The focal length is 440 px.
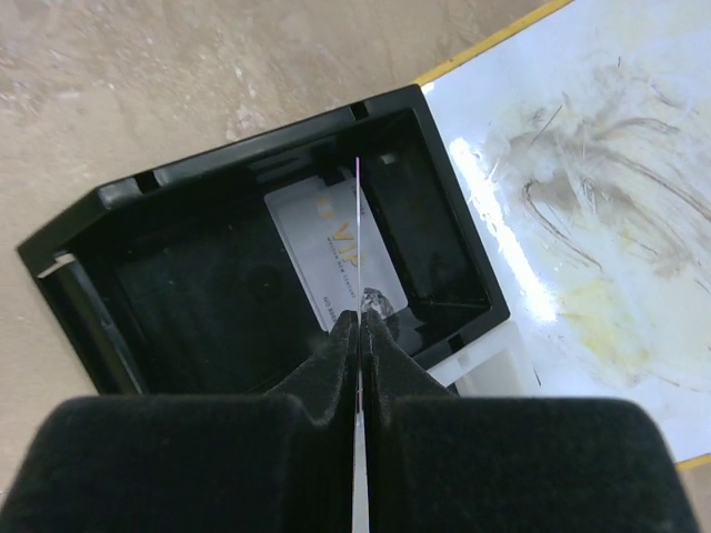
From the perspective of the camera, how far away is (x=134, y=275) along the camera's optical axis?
0.22 meters

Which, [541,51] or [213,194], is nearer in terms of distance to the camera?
[213,194]

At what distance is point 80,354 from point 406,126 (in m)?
0.17

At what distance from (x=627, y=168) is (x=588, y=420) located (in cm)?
25.8

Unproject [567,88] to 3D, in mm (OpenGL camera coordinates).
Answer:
(112, 101, -236)

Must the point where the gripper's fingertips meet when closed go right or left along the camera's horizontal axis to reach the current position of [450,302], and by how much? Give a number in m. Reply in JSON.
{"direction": "right", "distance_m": 0.048}

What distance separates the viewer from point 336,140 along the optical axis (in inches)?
7.56

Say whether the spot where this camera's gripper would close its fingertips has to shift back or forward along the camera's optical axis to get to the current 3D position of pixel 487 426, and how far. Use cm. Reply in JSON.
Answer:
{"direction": "back", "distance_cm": 11.7}

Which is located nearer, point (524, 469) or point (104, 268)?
point (524, 469)

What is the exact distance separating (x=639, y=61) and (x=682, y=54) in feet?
0.07

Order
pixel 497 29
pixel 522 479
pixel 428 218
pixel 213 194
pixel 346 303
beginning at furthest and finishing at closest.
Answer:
pixel 497 29 → pixel 346 303 → pixel 428 218 → pixel 213 194 → pixel 522 479

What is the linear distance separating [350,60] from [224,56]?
76 mm

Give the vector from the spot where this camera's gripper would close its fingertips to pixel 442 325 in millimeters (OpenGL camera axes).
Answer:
(40, -10, -65)

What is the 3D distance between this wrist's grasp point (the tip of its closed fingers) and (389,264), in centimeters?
12.1

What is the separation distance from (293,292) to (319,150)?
86 mm

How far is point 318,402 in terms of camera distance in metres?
0.07

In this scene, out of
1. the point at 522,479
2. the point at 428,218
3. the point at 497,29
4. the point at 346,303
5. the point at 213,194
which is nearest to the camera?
the point at 522,479

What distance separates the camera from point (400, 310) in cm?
26.8

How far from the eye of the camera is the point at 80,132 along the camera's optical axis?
8.38 inches

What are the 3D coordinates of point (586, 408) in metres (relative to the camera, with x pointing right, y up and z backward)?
(0.017, -0.011, -0.034)

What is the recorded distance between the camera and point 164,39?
0.753 ft

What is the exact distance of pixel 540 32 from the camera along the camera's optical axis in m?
0.23

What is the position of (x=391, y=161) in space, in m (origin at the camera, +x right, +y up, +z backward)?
(0.015, 0.057, -0.226)

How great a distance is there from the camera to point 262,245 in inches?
9.49

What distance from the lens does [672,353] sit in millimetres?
267

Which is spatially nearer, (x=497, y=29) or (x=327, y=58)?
(x=327, y=58)

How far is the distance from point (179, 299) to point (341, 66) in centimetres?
16.9
